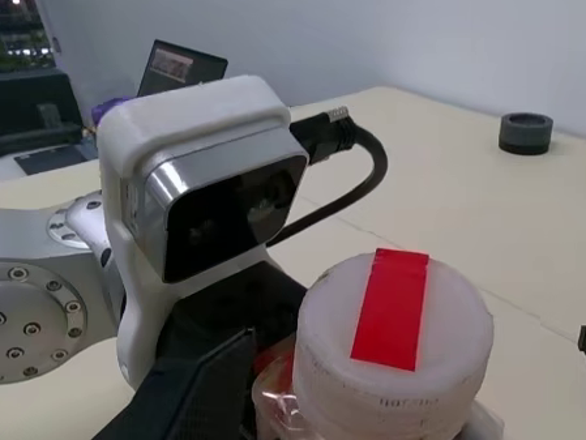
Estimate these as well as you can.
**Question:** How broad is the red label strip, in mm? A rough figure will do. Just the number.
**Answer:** 12

